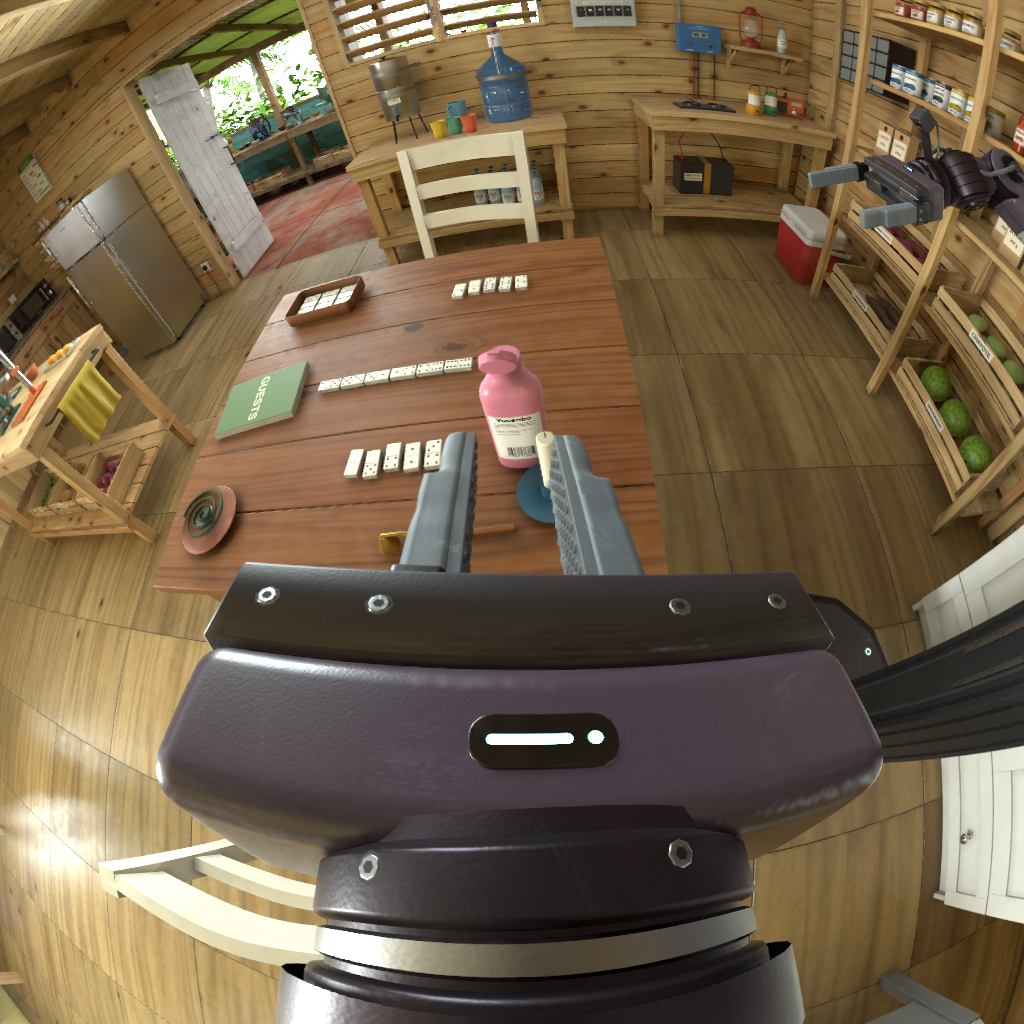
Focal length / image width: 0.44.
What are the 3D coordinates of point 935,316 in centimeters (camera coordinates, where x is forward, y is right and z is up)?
(99.3, 148.5, 68.6)

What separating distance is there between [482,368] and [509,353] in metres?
0.034

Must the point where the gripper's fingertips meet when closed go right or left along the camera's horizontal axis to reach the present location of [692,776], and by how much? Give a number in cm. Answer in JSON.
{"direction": "right", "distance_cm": 2.2}

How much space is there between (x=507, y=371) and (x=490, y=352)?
39mm

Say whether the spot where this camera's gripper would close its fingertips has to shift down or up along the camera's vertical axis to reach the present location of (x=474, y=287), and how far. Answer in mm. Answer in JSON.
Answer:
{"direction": "up", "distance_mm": 463}

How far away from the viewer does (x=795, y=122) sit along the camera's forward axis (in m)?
1.467

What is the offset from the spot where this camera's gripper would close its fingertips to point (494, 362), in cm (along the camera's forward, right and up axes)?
(28.1, -1.8, 13.2)

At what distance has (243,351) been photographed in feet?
7.722

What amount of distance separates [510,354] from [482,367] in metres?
0.033

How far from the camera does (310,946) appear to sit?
22.1 cm

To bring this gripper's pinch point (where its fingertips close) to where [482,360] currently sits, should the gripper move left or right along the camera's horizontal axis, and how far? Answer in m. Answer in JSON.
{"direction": "left", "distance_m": 0.031}

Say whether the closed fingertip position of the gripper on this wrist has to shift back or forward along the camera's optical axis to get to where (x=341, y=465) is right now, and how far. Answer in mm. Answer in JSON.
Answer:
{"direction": "forward", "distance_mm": 549}

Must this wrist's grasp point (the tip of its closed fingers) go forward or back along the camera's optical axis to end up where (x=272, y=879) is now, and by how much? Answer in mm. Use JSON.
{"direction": "forward", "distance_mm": 201}

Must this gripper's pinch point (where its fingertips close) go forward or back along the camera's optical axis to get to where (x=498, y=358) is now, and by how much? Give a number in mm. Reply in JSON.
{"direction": "forward", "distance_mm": 276}

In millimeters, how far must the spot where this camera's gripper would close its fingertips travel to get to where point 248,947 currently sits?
444

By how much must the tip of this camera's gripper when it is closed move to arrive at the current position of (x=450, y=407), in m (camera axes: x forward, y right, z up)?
(0.570, -0.102, 0.153)

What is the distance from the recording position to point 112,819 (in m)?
1.053

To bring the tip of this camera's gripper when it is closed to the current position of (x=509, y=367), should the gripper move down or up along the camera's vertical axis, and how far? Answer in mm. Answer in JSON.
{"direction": "up", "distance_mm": 132}

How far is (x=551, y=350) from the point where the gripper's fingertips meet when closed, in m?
0.664

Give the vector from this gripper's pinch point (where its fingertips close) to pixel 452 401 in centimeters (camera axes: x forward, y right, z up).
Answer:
(57.7, -10.0, 16.5)
